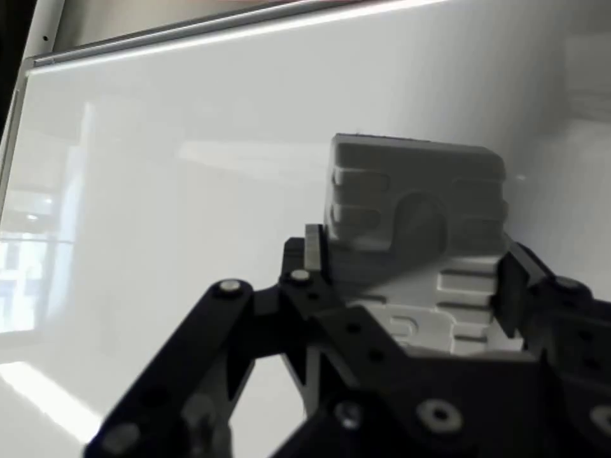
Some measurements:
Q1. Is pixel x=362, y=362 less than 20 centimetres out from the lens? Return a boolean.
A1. True

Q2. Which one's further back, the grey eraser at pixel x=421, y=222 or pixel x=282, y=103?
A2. My answer is pixel x=282, y=103.

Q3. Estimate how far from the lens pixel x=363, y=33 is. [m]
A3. Maybe 0.274 metres.

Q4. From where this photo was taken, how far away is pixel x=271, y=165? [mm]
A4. Pixel x=271, y=165 sits about 318 millimetres away.

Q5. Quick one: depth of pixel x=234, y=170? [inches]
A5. 13.2 inches, roughly.

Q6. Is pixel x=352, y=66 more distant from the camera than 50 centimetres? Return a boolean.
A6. False

